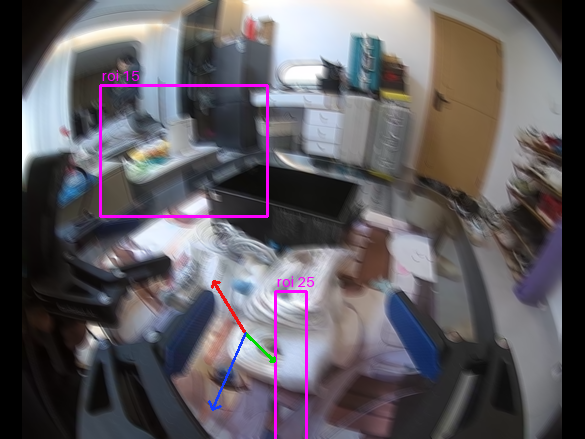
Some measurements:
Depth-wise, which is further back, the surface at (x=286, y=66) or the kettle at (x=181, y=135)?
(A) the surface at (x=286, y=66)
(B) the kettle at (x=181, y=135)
A
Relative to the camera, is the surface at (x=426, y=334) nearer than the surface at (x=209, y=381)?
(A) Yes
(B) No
A
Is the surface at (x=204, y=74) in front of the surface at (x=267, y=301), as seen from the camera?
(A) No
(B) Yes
A
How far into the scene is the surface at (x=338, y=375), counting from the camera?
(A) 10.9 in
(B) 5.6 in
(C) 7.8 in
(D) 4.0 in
B
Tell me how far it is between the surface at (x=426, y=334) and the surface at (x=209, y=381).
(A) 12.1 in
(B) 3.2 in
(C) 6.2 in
C
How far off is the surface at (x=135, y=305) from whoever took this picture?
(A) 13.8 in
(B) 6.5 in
B
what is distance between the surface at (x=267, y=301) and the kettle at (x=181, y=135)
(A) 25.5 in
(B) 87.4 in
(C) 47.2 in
C
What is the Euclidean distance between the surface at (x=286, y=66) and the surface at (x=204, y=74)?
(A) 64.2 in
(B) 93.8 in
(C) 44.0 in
C
